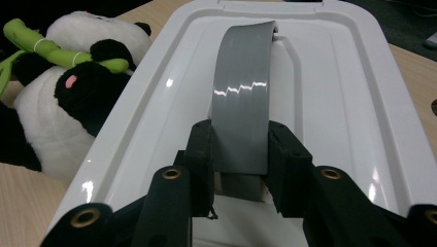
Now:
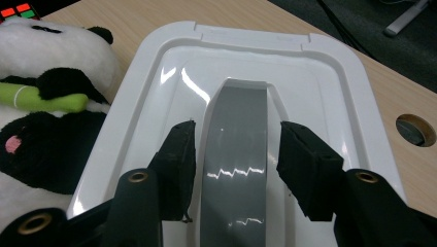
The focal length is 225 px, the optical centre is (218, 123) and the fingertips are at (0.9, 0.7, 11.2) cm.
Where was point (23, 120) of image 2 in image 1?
[79, 65]
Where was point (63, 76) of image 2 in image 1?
[110, 45]
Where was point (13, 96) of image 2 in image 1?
[73, 58]
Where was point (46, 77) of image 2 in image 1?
[98, 45]
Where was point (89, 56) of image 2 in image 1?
[130, 38]
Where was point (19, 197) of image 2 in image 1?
[69, 139]
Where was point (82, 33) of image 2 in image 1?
[127, 23]
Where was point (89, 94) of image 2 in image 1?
[129, 61]
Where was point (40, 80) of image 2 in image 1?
[93, 47]
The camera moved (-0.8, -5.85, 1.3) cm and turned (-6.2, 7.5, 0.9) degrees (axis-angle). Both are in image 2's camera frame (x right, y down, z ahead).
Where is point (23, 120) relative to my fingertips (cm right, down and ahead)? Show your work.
Match in image 1: (79, 65)
Lens distortion: small
Corrected for the turn = (79, 65) rotated by (6.2, -7.5, -0.9) degrees = (27, 34)
Disparity in y = 34 − 120 = -86 px
Pixels from centre = 34 − 123 = -89 px
Depth = (focal length × move down − pixels from centre × move ahead) / disparity = (225 × (-5.85) − (-89) × 1.3) / (-86) = (-1316.25 − (-115.7)) / (-86) = -1200.55 / (-86) = 14.0 cm
Right of the camera ≈ -12.3 cm
Down from the camera ≈ -0.1 cm
Offset = (right, down, depth) − fingertips = (-12.3, -0.1, 14.0) − (0.9, 0.7, 11.2) = (-13.2, -0.8, 2.8) cm
Is that point where the fingertips would close? no
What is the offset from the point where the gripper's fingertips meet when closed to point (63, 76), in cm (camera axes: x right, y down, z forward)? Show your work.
Match in image 1: (110, 45)
Lens distortion: small
Corrected for the turn = (110, 45) rotated by (6.2, -7.5, -0.9) degrees = (63, 11)
Disparity in y = 11 − 76 = -65 px
Pixels from centre = 11 − 123 = -112 px
Depth = (focal length × move down − pixels from centre × move ahead) / disparity = (225 × (-5.85) − (-112) × 1.3) / (-65) = (-1316.25 − (-145.6)) / (-65) = -1170.65 / (-65) = 18.0 cm
Right of the camera = (x − centre x) × depth / focal length = (63 − 218) × 18.0 / 225 = -12.4 cm
Down from the camera = (y − centre y) × depth / focal length = (76 − 123) × 18.0 / 225 = -3.8 cm
Offset = (right, down, depth) − fingertips = (-12.4, -3.8, 18.0) − (0.9, 0.7, 11.2) = (-13.3, -4.5, 6.8) cm
Is that point where the fingertips would close? no
